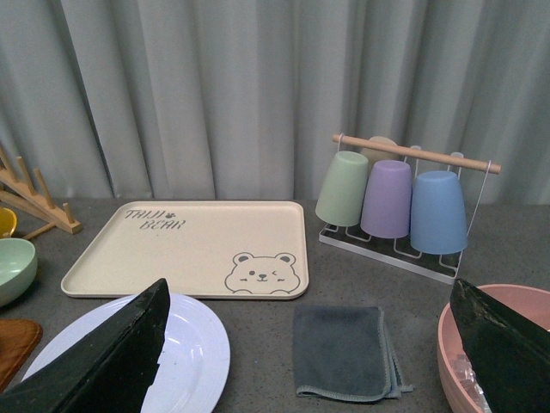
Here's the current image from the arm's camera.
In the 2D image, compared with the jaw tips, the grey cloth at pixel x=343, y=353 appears lower.
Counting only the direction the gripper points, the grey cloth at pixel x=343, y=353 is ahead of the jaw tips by 19.4 centimetres.
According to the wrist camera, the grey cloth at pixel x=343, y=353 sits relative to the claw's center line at 28.4 centimetres down.
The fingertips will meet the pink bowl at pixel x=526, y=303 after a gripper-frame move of 27.3 centimetres right, 21.1 centimetres down and 20.3 centimetres forward.
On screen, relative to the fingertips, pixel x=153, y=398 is lower.
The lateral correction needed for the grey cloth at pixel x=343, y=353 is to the right.
